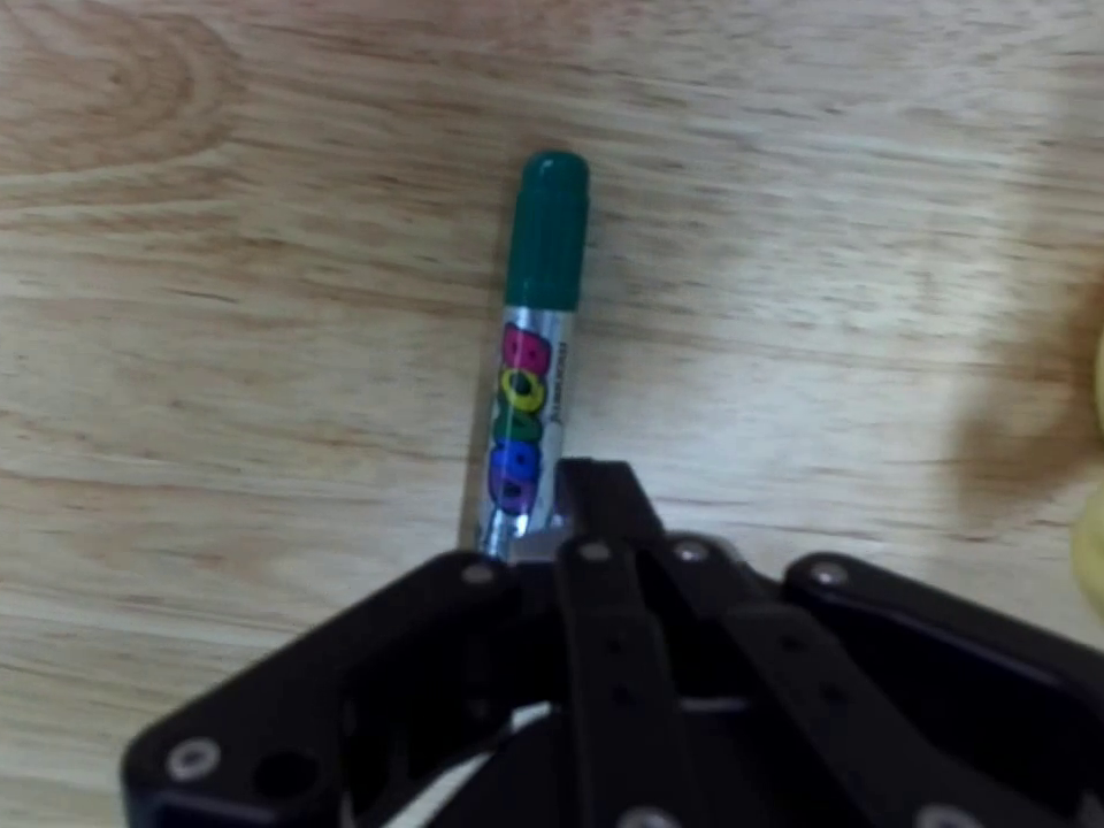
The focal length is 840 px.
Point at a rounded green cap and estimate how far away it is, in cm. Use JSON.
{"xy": [547, 239], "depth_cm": 18.0}
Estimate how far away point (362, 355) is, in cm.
20.0
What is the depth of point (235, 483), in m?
0.206
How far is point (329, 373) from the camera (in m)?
0.201
